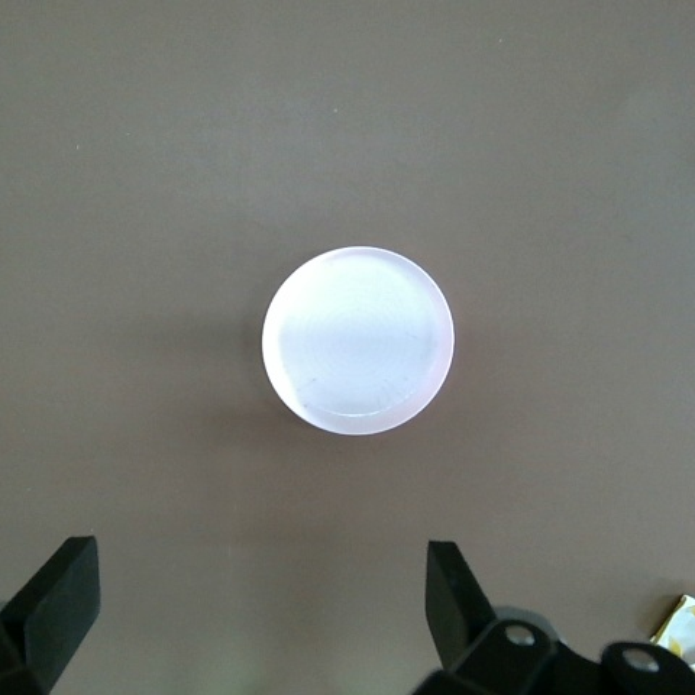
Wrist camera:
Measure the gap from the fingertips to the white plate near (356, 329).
0.402 meters.

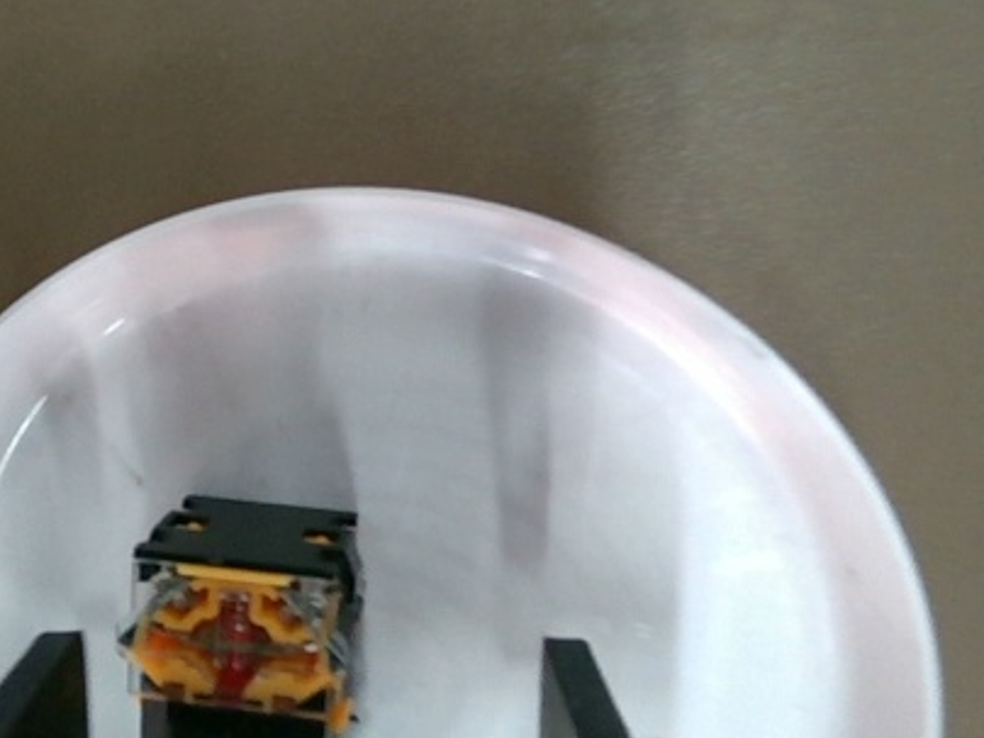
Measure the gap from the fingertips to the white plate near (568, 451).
0.058 meters.

